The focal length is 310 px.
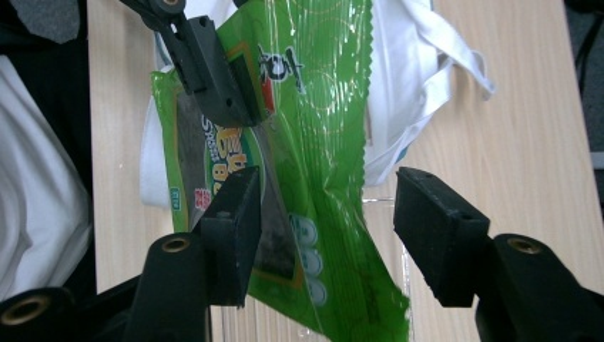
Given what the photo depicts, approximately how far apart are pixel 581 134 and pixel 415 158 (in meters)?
0.25

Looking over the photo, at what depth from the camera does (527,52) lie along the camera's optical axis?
407mm

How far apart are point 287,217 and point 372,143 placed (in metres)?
0.20

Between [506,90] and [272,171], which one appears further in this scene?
[506,90]

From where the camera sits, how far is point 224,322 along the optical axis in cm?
29.8

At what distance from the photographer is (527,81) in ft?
1.32

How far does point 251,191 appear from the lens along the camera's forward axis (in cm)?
9.3

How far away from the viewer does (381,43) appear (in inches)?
11.70

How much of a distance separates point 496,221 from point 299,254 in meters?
0.37

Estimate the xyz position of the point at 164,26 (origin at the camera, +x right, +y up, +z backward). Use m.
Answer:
(-0.045, 0.047, -0.101)

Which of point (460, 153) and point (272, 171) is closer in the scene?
point (272, 171)

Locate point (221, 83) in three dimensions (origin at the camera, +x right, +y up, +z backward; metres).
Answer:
(-0.027, 0.030, -0.105)

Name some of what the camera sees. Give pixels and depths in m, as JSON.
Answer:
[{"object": "packet", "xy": [314, 107], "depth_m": 0.081}]

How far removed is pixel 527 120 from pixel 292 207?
43.1cm

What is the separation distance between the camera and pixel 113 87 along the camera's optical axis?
30.1cm

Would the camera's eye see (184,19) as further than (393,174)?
No

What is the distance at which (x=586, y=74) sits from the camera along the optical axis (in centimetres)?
119.3

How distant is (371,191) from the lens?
343 millimetres
